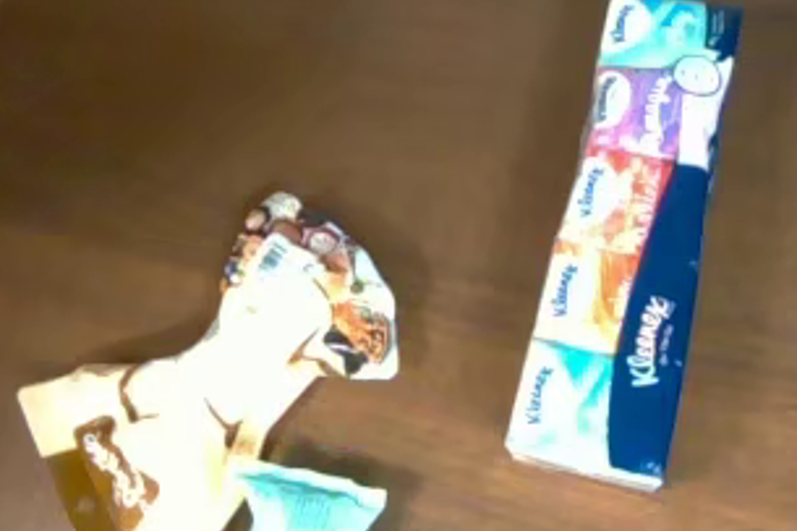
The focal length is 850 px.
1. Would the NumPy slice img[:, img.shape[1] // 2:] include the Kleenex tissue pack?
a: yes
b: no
a
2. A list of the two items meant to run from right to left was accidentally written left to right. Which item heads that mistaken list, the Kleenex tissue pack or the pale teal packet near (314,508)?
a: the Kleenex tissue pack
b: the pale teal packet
b
